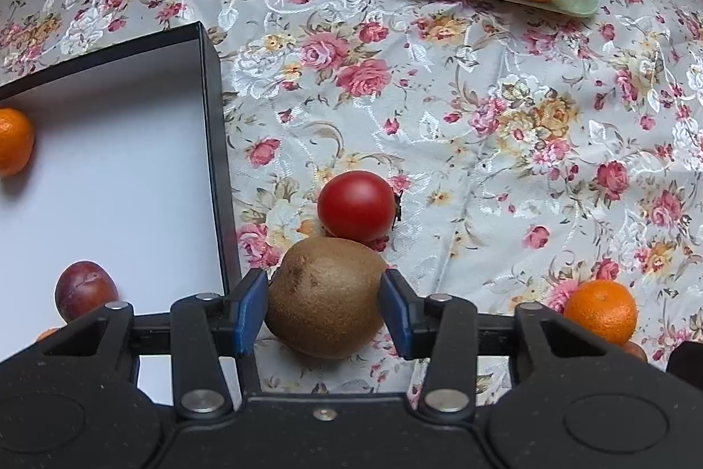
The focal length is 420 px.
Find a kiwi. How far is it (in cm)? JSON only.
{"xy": [323, 289], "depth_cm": 15.6}
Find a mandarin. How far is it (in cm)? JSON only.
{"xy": [601, 306], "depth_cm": 16.0}
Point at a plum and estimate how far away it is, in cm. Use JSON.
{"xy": [86, 286], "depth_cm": 17.3}
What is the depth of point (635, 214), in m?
0.197
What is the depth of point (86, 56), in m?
0.189
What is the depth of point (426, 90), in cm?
22.2
